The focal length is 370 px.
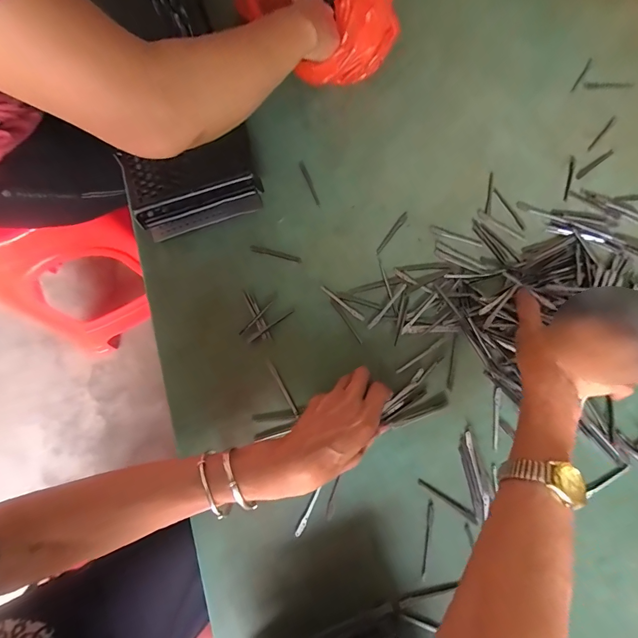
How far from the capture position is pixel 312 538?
1.266ft

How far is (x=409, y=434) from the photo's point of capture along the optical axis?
0.404m

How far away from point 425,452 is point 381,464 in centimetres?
4.8

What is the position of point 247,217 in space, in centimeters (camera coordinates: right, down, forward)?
(-9.3, -13.1, 47.6)

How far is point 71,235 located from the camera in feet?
2.203

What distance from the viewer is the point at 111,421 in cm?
102.0

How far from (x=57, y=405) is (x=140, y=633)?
0.842 meters

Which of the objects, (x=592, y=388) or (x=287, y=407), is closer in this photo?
(x=592, y=388)

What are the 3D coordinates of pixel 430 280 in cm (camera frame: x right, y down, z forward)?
(13.5, -4.7, 44.8)

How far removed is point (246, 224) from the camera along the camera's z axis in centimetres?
47.5

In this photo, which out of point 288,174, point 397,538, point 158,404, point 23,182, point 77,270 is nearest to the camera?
point 397,538

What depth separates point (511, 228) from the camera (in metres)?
0.468

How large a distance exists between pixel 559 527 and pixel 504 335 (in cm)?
22.0

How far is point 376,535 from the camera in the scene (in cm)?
37.9

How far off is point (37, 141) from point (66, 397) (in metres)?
0.798

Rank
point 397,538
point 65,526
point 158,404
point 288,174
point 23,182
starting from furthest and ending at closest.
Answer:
point 158,404 > point 23,182 > point 288,174 > point 397,538 > point 65,526

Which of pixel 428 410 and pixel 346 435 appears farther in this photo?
pixel 428 410

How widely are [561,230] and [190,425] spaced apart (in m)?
0.501

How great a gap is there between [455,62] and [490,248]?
0.285 meters

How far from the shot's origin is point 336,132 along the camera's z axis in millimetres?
506

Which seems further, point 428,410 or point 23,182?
point 23,182

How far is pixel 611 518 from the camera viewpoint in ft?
1.247

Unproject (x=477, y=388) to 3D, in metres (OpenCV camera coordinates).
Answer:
(0.177, 0.078, 0.412)
